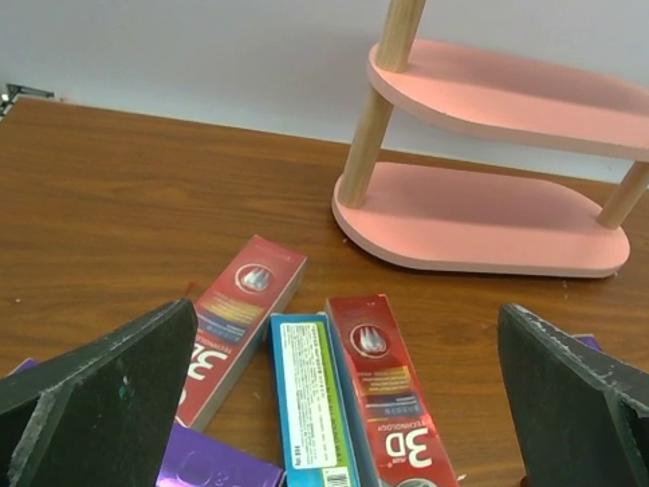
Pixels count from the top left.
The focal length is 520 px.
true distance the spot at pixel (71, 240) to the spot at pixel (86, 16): 30.2 centimeters
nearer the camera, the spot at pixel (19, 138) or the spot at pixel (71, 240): the spot at pixel (71, 240)
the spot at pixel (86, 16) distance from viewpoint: 64.0 centimeters
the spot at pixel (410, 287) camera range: 55.0 centimeters
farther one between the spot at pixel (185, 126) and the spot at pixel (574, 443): the spot at pixel (185, 126)
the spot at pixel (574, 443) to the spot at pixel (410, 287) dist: 46.2 centimeters
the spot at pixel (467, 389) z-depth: 46.7 centimeters
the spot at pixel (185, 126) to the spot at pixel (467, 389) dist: 47.5 centimeters
